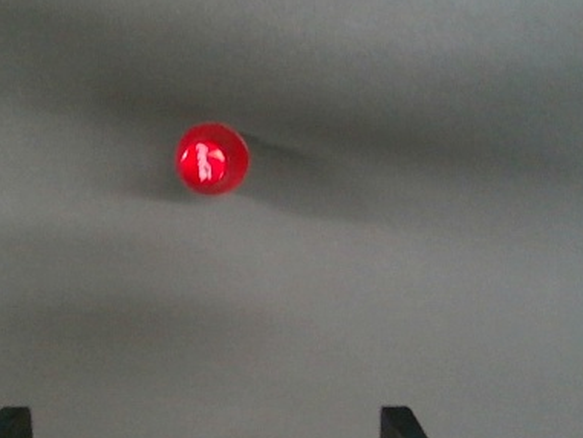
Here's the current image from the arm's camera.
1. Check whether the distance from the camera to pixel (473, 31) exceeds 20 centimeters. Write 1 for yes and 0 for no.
1
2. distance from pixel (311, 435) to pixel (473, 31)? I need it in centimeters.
39
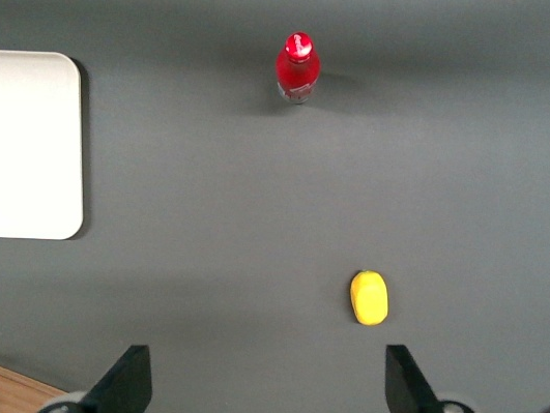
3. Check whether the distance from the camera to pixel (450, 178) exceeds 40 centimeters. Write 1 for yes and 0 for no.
1
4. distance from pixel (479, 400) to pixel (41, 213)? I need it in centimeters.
73
